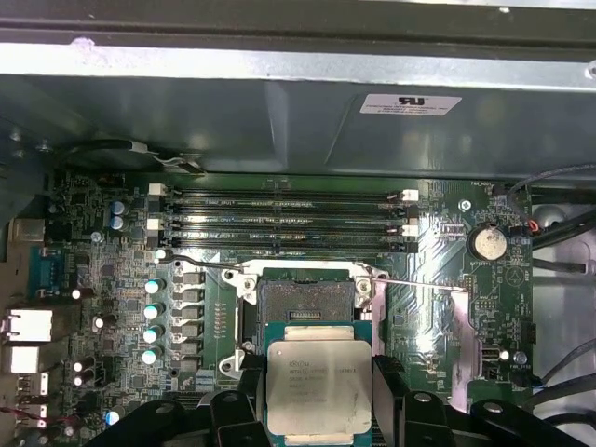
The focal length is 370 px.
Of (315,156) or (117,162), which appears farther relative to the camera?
(117,162)

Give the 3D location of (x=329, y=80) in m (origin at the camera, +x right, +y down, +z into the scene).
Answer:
(0.007, -0.033, 0.083)

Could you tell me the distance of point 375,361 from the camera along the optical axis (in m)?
0.148

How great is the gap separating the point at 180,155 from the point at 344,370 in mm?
140

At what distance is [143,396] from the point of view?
0.734 feet

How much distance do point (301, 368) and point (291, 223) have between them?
0.099 metres

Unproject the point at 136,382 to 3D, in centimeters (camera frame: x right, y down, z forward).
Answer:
(-9.8, 9.4, 22.3)

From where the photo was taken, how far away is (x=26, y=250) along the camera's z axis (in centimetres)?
21.0

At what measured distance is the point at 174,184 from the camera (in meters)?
0.228

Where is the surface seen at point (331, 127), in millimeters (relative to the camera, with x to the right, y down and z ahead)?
(14, -40, 145)

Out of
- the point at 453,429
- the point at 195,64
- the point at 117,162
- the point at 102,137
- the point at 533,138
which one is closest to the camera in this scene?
the point at 195,64

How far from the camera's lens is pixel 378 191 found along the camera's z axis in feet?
0.750

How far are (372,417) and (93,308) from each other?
17.5cm

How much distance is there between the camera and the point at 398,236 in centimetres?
22.6

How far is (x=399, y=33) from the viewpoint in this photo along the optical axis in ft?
0.267

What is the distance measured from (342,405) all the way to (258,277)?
0.316 feet

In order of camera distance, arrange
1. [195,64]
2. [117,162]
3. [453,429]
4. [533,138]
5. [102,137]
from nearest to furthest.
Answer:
[195,64]
[453,429]
[533,138]
[102,137]
[117,162]

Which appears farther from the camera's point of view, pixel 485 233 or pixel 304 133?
pixel 485 233

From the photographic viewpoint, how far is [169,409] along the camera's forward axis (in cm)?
10.7

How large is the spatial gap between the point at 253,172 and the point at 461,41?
0.164 meters

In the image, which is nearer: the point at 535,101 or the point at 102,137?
the point at 535,101

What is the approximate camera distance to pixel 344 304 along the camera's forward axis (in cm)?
22.4

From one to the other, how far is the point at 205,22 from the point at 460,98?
7.9 centimetres
